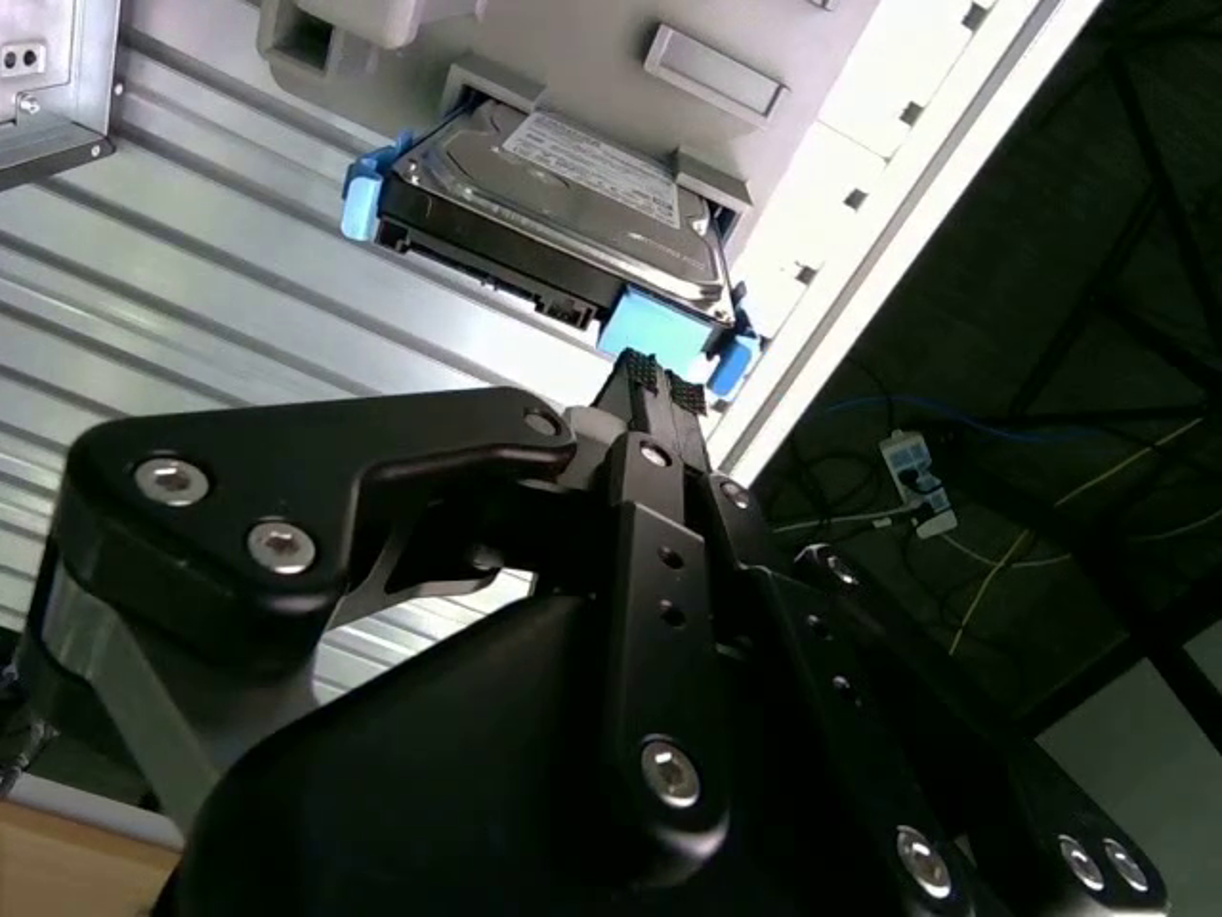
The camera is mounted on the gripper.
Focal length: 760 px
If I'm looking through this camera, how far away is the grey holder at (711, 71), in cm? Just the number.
29.8

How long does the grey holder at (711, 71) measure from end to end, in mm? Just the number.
56

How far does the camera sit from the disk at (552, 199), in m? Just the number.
0.217

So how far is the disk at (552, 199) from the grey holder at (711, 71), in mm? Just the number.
127

